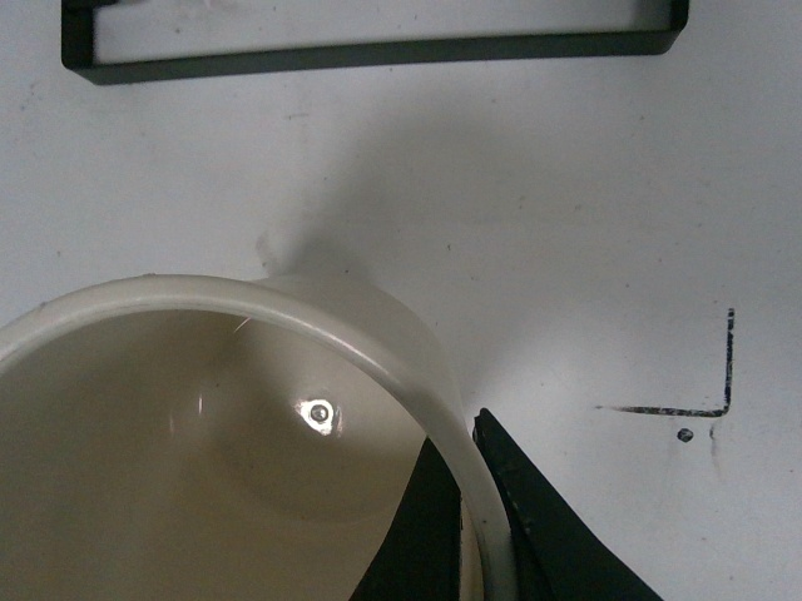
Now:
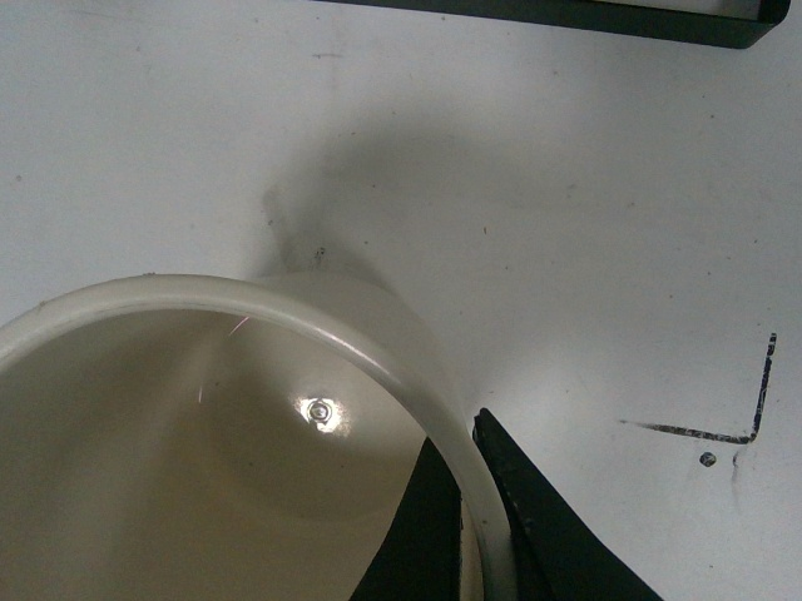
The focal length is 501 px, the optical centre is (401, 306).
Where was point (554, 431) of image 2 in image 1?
[535, 422]
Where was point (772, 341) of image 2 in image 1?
[731, 316]
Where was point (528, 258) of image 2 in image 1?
[490, 267]
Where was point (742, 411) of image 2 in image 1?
[712, 385]
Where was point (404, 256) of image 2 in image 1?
[380, 279]
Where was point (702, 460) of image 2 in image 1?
[680, 436]
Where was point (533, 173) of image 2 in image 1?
[485, 191]
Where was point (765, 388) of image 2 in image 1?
[730, 361]
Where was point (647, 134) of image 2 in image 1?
[584, 142]
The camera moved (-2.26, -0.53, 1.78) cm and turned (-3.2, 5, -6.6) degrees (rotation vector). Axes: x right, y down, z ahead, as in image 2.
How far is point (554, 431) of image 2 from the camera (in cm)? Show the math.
Same point in image 1: (535, 422)
Lens distortion: small
With the camera's turn undone = (535, 422) rotated by (3.2, -5, 6.6) degrees = (476, 403)
Shift in x = 476 - 554 = -78 px
Pixels from centre = 476 - 401 = 75 px
Depth = (focal length × move right - pixels from centre × move ahead) / shift = (501 × (-2.26) - 75 × 1.78) / (-78) = (-1132.26 - 133.5) / (-78) = -1265.76 / (-78) = 16.2 cm
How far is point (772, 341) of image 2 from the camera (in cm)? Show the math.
Same point in image 1: (731, 316)
Lens distortion: small
With the camera's turn undone = (731, 316) rotated by (3.2, -5, 6.6) degrees = (670, 322)
Shift in x = 670 - 772 = -102 px
Pixels from centre = 670 - 401 = 269 px
Depth = (focal length × move right - pixels from centre × move ahead) / shift = (501 × (-2.26) - 269 × 1.78) / (-102) = (-1132.26 - 478.82) / (-102) = -1611.08 / (-102) = 15.8 cm
